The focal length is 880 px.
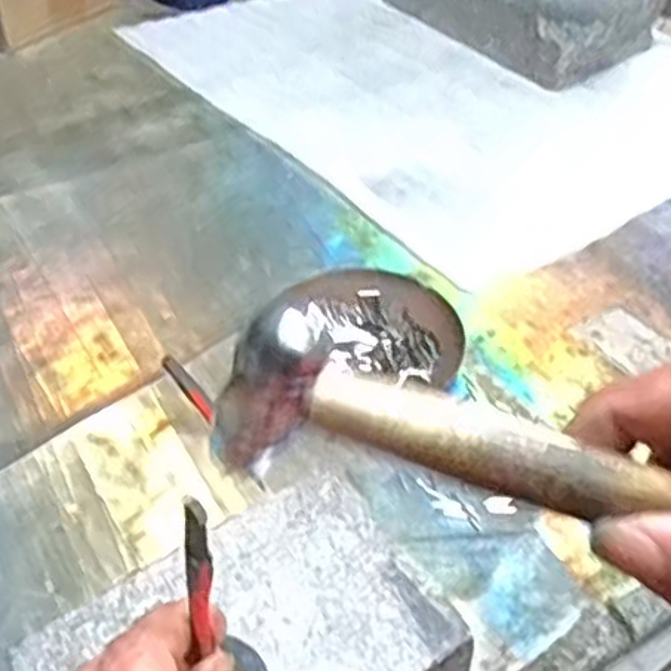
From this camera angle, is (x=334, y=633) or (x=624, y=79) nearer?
(x=334, y=633)

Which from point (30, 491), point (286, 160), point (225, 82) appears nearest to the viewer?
point (30, 491)

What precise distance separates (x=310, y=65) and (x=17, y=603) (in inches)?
22.34

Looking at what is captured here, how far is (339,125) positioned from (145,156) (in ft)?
0.526

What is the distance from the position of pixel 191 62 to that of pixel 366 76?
165mm

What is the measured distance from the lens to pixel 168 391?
1.593ft

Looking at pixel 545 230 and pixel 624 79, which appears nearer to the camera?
pixel 545 230

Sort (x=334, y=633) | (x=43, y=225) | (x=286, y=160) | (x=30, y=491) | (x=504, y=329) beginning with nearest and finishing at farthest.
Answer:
1. (x=334, y=633)
2. (x=30, y=491)
3. (x=504, y=329)
4. (x=43, y=225)
5. (x=286, y=160)

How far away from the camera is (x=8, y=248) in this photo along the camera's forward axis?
57.9 cm

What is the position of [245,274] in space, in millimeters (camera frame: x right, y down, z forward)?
(-60, -40, 573)

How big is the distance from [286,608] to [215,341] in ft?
0.717

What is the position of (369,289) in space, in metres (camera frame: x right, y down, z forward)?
(0.021, -0.029, 0.550)

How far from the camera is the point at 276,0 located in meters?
0.906

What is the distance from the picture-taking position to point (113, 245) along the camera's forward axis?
0.590 m

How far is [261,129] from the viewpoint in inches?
28.19

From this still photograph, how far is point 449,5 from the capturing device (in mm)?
842

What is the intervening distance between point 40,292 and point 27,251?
4.8cm

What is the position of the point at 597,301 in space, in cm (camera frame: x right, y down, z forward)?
(16.6, -2.2, 56.4)

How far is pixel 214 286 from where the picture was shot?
56.5cm

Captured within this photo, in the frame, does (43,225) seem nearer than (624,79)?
Yes

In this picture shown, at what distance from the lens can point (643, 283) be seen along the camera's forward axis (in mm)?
579

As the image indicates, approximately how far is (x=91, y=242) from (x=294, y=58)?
0.326m

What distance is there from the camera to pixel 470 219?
630 mm
